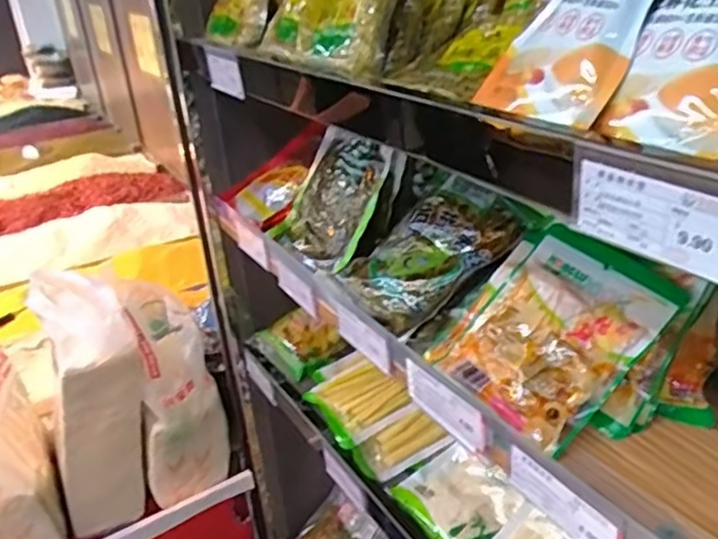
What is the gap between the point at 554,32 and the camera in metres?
0.387

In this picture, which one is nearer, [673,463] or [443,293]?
[673,463]

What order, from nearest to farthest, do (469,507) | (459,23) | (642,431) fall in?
1. (642,431)
2. (459,23)
3. (469,507)

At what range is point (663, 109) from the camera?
31.8cm

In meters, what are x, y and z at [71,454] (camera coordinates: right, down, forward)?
(-0.472, 0.304, 1.066)

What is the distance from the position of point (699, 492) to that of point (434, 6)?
17.74 inches

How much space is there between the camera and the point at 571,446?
467mm

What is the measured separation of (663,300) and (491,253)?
16.9 cm

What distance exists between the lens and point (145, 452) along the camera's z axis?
3.587 feet

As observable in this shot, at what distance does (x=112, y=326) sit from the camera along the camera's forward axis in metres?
0.986

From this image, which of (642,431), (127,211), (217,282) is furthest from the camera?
(127,211)

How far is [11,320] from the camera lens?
1610mm

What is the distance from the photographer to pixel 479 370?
525 millimetres

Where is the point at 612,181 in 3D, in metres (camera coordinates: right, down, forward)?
(0.125, -0.043, 0.312)

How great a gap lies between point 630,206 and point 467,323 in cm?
27.4

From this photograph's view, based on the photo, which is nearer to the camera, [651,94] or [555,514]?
[651,94]

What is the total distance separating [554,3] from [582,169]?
0.140 metres

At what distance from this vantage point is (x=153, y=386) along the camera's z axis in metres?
1.050

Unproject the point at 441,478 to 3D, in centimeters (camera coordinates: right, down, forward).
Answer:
(9.7, 24.5, 74.7)

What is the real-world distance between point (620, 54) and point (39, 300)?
3.263ft

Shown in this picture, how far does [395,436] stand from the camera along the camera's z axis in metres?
0.806

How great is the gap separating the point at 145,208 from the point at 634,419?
2066mm
